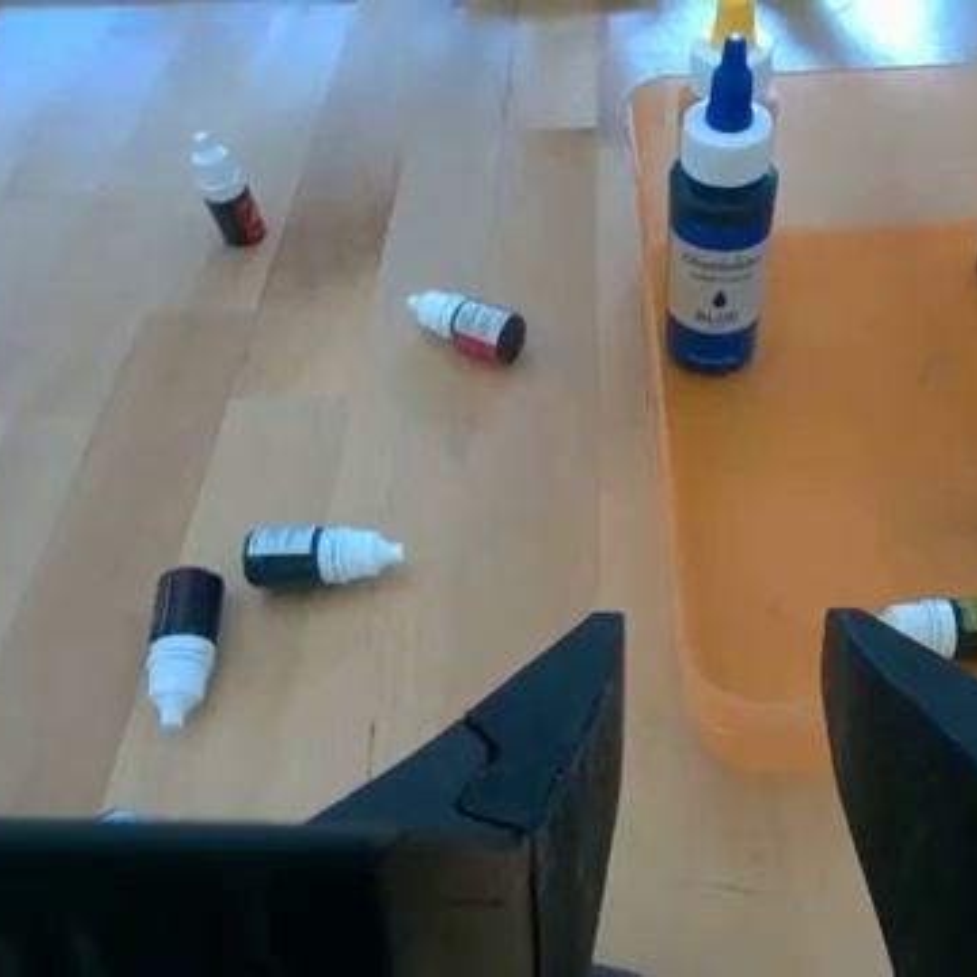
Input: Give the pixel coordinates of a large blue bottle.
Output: column 717, row 229
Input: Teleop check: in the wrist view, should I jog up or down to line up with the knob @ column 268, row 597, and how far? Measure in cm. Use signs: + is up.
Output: Not in frame.
